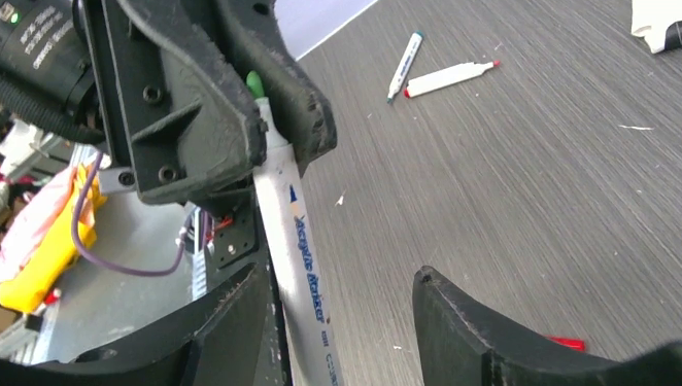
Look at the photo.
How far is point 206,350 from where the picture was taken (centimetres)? Looks like 8.3cm.
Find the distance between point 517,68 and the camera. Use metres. Approximately 0.467m.
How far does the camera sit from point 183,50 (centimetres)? About 13.1cm.
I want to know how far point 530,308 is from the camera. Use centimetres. About 33.6cm.
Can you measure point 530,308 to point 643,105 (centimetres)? Just about 19.6cm.
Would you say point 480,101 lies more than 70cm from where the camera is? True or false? false
